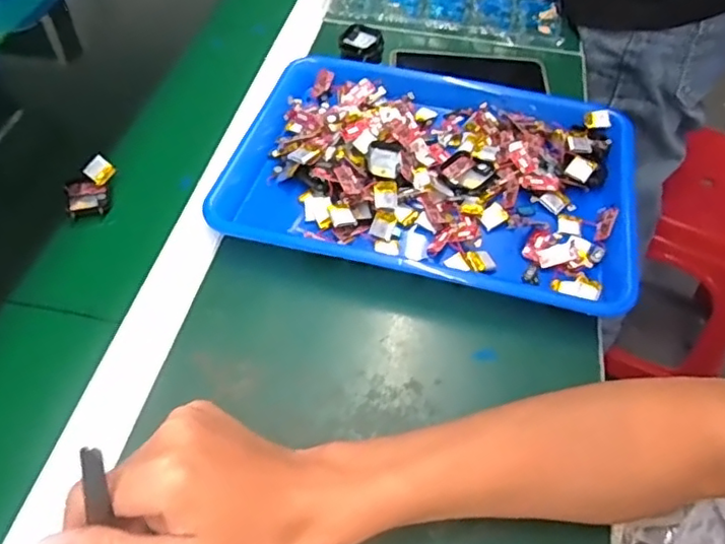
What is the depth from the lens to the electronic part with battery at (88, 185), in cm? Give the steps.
Opposite edges: (99, 153), (99, 215)
Actual size across the line of sight ~ 5.3 cm
Size in pixels = 215 - 153 = 62 px
Focal length ~ 610 px
Depth = focal length * actual size / size in pixels = 610 * 5.3 / 62 = 52.1 cm
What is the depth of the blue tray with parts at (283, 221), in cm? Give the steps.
Opposite edges: (211, 188), (639, 281)
Actual size across the line of sight ~ 37.9 cm
Size in pixels = sqrt((639 - 211)**2 + (281 - 188)**2) = 438 px
Depth = focal length * actual size / size in pixels = 610 * 37.9 / 438 = 52.8 cm
